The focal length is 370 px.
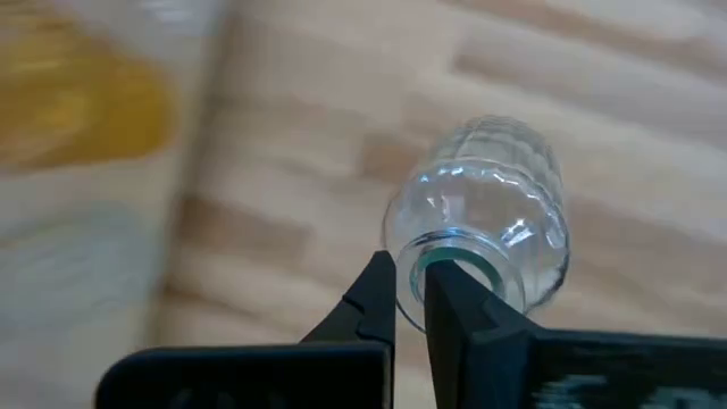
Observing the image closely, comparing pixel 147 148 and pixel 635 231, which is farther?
pixel 635 231

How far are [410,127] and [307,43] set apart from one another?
0.095 metres

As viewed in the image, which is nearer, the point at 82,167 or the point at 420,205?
the point at 420,205

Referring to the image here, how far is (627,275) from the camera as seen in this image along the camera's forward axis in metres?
0.273

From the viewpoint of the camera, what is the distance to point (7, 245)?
0.777 feet

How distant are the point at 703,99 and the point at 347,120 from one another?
0.826 feet

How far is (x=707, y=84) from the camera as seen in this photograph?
10.07 inches

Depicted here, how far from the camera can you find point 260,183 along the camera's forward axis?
27.4 cm

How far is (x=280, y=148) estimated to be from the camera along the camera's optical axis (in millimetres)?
271

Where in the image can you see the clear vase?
[489, 222]

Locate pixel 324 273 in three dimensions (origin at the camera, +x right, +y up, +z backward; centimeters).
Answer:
(-3.5, -5.2, -28.0)

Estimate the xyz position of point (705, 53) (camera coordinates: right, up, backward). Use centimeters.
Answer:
(23.2, 10.4, -25.3)

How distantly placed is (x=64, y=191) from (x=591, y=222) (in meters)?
0.360

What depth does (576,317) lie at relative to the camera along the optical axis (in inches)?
10.94

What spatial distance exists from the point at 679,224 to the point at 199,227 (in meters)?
0.357

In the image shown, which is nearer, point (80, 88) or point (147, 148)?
point (80, 88)

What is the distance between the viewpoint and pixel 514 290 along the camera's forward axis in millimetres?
99

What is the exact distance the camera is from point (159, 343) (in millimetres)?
291
